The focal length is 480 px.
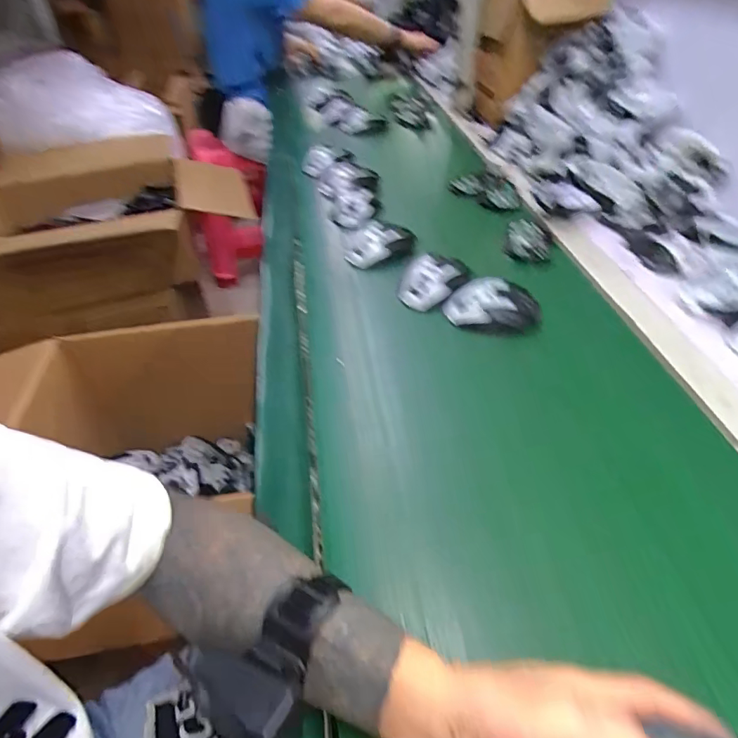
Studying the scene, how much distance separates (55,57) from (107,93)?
0.501ft

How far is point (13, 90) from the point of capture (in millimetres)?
1372

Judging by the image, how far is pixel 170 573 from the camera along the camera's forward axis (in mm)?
313

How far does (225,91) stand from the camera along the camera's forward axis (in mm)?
1583

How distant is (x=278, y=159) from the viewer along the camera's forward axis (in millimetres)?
1098

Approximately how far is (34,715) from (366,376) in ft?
1.343

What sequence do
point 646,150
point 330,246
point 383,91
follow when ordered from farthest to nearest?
point 383,91 → point 646,150 → point 330,246

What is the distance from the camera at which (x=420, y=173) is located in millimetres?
1228

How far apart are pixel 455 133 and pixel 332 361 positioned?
2.621ft

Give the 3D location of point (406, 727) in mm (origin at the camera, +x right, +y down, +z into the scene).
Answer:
(20, 187, 250)

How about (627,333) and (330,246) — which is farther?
(330,246)

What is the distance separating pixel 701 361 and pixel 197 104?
80.74 inches

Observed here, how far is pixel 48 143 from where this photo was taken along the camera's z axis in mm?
1391

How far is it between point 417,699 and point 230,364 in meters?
0.662

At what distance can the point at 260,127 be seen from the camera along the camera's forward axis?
1598mm

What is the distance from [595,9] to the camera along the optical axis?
1.035 meters

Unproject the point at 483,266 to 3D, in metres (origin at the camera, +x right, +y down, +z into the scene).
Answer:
(0.182, -0.164, 0.764)

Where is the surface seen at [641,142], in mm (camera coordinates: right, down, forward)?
(508, -423, 893)

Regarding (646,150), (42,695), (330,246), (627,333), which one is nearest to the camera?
(42,695)

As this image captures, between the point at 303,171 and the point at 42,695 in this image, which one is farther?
the point at 303,171

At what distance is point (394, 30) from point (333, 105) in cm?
49.7

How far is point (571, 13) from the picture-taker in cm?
105.0
